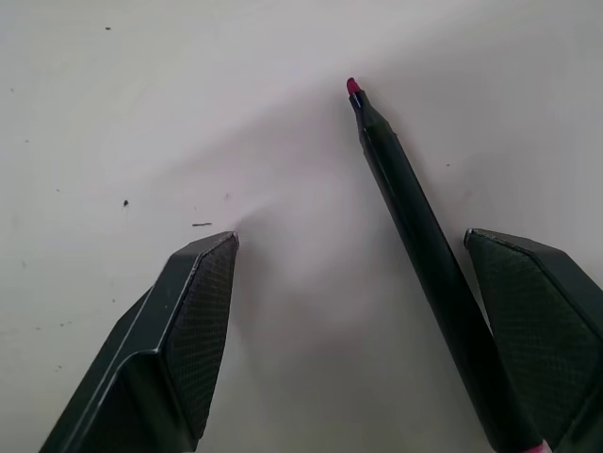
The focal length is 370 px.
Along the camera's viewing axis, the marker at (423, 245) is 9.5 cm out.
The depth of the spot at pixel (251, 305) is 10.3 cm.
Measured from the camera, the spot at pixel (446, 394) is 9.7 cm away.
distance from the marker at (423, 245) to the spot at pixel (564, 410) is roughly 4.4 cm
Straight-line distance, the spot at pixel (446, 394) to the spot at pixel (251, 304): 5.7 cm.
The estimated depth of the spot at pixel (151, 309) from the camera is 6.4 cm.
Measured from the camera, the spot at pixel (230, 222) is 10.7 cm away.
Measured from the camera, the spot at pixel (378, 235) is 10.5 cm away.
